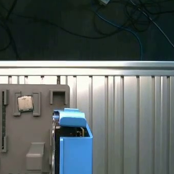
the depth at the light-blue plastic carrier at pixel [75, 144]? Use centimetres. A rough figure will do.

12

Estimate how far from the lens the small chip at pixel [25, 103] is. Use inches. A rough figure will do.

18

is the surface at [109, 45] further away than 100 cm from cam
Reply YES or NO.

YES

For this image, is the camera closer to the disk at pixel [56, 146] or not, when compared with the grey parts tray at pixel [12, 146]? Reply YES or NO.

YES

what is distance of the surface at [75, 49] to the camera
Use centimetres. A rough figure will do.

138

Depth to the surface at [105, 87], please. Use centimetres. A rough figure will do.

52

